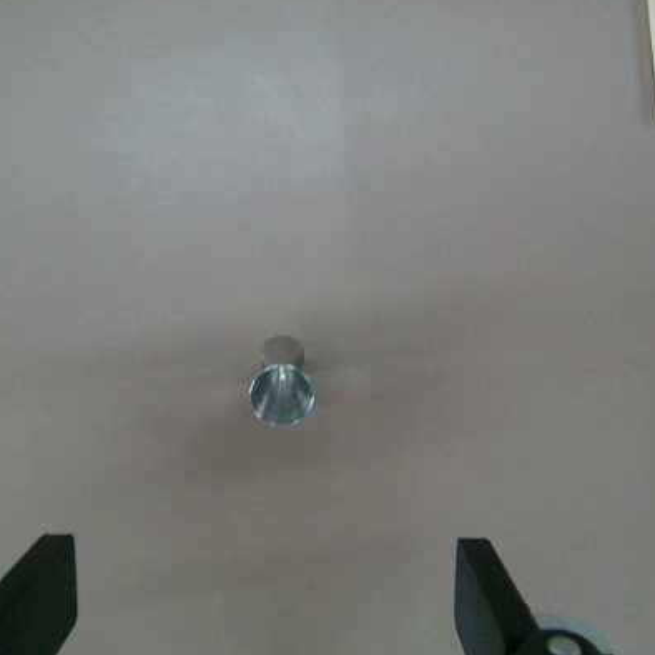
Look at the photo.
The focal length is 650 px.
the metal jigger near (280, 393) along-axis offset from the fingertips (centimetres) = 32.1
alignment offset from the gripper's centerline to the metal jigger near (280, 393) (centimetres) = left by 1.3 and down by 3.3
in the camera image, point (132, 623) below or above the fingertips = below
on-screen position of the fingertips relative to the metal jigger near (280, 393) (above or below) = below
